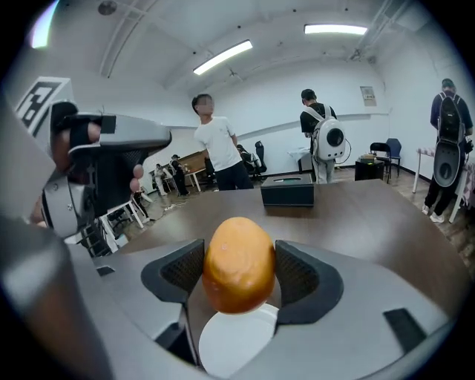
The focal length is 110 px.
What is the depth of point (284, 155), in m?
3.411
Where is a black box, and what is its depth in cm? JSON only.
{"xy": [286, 193], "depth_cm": 43.1}
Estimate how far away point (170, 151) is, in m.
5.493
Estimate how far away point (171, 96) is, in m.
2.652
